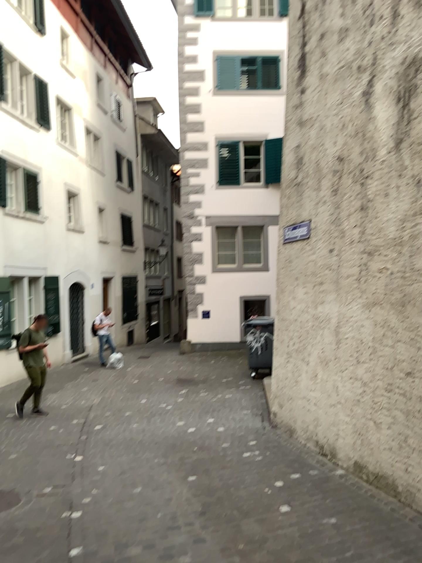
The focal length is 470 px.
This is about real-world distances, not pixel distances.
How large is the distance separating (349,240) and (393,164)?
36.8 inches

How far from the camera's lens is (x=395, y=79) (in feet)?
12.8

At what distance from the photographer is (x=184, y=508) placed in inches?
161

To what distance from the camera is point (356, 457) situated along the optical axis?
4363 mm

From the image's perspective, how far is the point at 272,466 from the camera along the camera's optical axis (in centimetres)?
488

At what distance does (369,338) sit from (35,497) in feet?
11.5

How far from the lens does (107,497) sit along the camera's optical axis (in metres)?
4.45

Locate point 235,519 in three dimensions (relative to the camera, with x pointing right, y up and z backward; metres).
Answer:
(0.19, -1.92, -3.78)

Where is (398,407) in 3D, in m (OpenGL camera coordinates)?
(1.49, -1.02, -3.75)

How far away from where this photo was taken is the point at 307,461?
16.0ft

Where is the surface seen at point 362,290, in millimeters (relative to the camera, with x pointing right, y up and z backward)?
(1388, -96, -4316)

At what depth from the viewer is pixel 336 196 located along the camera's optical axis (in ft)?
16.3

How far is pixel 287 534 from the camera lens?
11.3ft

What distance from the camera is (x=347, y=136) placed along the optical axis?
15.5 feet
